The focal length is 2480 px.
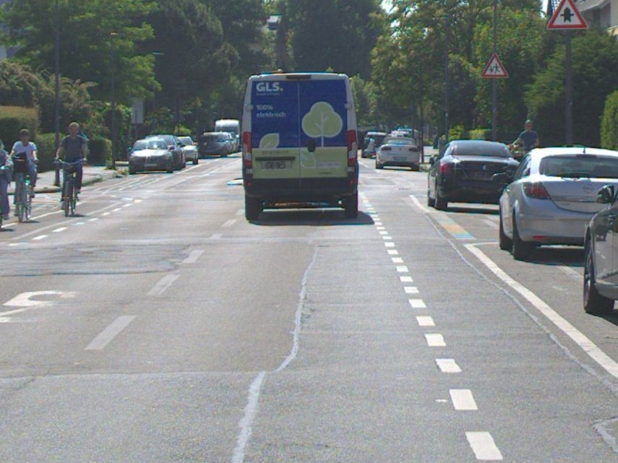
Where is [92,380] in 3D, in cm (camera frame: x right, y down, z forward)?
(-133, 91, 1527)

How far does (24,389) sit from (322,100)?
28405 mm

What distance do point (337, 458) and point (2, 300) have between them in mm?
11767

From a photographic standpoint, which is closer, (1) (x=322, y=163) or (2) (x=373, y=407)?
(2) (x=373, y=407)

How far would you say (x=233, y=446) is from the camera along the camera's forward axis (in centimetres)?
1207

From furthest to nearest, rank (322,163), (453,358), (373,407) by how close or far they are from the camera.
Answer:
(322,163) > (453,358) > (373,407)

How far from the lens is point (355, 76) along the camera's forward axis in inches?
1692

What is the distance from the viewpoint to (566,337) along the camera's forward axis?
18.5 m

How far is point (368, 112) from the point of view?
141 feet

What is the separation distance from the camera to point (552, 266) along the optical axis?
1122 inches

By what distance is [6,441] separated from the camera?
12.4 m

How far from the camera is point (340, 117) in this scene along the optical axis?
4294 cm

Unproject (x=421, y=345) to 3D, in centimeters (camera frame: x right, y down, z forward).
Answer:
(80, 81, 1761)

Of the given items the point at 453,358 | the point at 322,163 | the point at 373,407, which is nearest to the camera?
the point at 373,407

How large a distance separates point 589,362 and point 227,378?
9.06ft

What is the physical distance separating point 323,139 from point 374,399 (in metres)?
28.7

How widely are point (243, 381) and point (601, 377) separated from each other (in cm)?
223

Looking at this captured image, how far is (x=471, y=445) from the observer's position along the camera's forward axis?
12129mm

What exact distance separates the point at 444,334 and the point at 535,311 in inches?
110

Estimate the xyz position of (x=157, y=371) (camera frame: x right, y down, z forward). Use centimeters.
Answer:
(-97, 89, 1598)

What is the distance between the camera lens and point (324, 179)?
141ft

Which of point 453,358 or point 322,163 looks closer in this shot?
point 453,358
